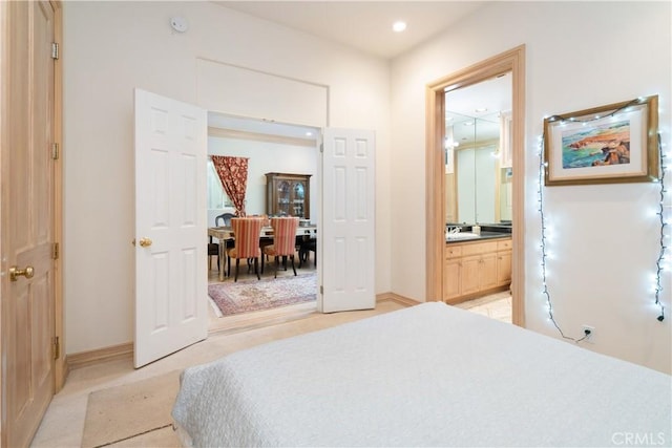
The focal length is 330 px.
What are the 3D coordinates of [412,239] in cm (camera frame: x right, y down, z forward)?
(88, 18, 377)

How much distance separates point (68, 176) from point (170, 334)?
1385mm

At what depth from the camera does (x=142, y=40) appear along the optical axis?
8.61 feet

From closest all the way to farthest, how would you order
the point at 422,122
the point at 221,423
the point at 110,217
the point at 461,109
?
the point at 221,423
the point at 110,217
the point at 422,122
the point at 461,109

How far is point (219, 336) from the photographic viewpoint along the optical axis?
2.93 meters

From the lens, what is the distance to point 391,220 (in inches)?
159

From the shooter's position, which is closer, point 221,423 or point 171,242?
point 221,423

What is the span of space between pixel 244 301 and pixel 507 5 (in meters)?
3.95

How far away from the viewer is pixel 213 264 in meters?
6.24

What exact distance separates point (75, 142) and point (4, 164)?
1.34 meters

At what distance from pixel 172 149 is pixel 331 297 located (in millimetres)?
2115

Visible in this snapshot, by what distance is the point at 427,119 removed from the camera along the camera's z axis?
138 inches

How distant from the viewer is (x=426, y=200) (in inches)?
140

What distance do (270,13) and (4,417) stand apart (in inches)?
132

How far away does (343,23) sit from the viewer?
3.25m

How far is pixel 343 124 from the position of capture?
372 centimetres

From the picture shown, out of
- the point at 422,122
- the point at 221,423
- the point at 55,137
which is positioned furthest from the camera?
the point at 422,122

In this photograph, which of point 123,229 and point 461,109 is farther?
point 461,109

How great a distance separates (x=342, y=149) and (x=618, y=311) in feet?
8.85

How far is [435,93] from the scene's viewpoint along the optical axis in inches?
137

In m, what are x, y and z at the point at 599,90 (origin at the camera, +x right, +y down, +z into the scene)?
(1.79, -0.91, 2.22)

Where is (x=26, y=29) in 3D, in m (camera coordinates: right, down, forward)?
(-1.46, -0.92, 1.54)

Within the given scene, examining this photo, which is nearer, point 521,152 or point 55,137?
point 55,137
